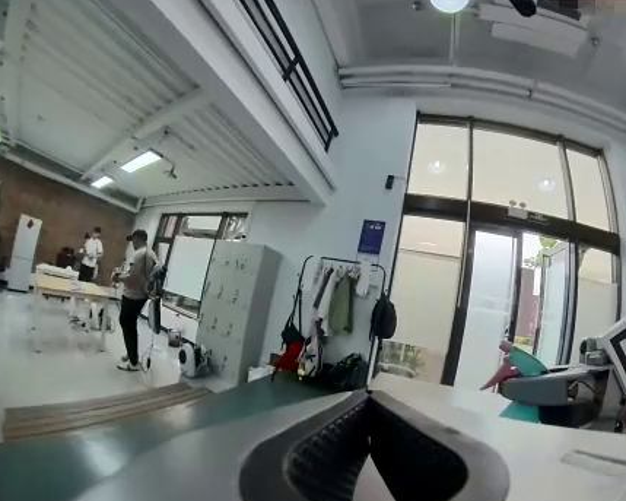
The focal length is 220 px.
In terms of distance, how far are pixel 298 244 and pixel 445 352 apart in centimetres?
241.6

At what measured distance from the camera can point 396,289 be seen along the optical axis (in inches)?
105.35

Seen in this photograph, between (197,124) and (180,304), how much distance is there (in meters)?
3.374

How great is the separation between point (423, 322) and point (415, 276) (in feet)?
1.978

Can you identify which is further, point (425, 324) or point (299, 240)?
point (299, 240)

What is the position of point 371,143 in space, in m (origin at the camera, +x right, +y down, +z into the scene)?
(0.798, -1.606, 3.117)

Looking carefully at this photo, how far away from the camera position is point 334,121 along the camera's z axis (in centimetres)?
345.2

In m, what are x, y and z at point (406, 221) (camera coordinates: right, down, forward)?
(1.262, -0.432, 2.874)

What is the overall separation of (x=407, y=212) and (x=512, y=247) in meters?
1.523

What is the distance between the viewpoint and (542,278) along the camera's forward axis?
2115mm

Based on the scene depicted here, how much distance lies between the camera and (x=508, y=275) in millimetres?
2086

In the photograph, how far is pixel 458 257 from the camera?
2438 millimetres

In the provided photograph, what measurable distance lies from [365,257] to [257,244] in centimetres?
135.8

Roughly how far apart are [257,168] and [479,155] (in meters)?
3.236

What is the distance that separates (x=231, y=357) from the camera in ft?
8.586

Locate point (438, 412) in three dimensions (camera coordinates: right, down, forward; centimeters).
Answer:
(33.8, 46.2, 45.5)

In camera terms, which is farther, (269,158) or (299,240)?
(299,240)

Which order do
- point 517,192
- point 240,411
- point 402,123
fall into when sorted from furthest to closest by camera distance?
point 402,123, point 517,192, point 240,411

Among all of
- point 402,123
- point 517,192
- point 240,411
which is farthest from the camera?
point 402,123

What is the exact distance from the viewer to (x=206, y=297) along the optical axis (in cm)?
302.1

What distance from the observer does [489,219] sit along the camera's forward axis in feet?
7.618

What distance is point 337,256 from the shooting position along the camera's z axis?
280.2 centimetres
